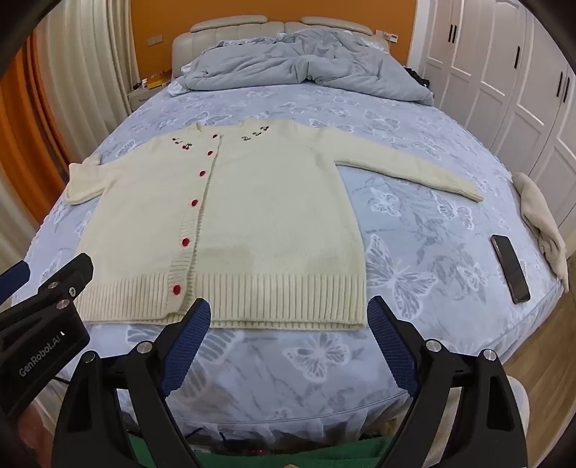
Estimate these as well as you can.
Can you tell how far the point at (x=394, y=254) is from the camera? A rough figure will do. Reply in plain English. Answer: The point at (x=394, y=254) sits 0.31 metres from the camera.
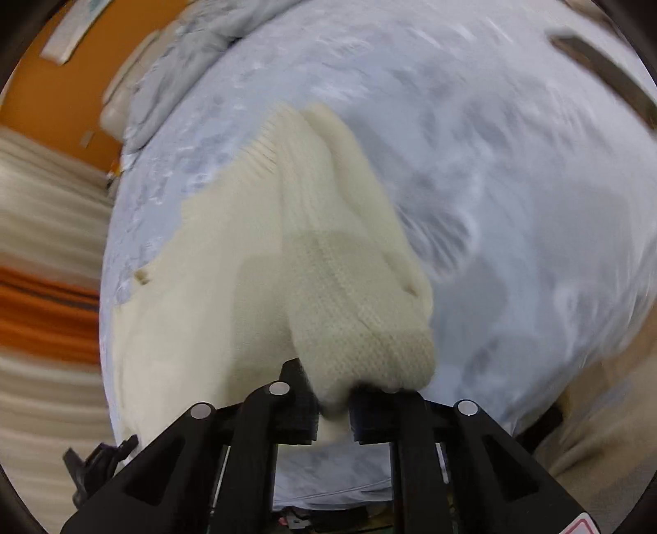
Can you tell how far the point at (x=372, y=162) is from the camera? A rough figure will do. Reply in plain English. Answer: The point at (x=372, y=162) sits 0.17 metres from the camera.
